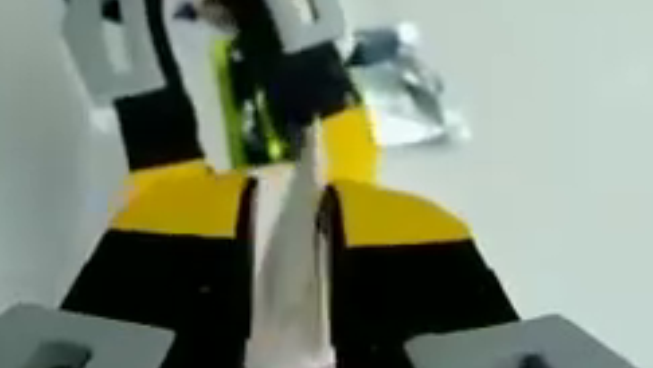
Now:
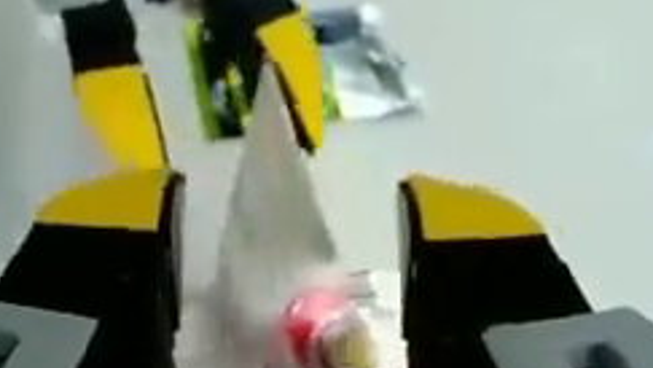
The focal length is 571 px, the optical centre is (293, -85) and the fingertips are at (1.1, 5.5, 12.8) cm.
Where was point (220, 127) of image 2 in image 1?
[247, 154]
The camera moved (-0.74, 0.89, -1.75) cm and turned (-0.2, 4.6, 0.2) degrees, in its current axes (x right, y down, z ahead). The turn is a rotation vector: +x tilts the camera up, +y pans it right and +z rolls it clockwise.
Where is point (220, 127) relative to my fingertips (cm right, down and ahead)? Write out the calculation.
In image 1: (247, 154)
Lens distortion: large, but it has little effect on this depth
With the camera's turn undone = (247, 154) rotated by (0.2, -4.6, -0.2) degrees = (201, 154)
Shift in y = 154 - 127 = 27 px
Pixels from centre = 154 - (-85) = 239 px
Depth = (focal length * move down - pixels from centre * move ahead) / shift = (571 * 0.89 - 239 * (-1.75)) / 27 = (508.19 - (-418.25)) / 27 = 926.44 / 27 = 34.3 cm
Right of the camera ≈ -4.6 cm
Down from the camera ≈ 13.5 cm
From the fingertips = (right, down, depth) - fingertips = (-4.6, 13.5, 34.3) - (1.1, 5.5, 12.8) = (-5.7, 8.0, 21.5) cm
Between the fingers? no
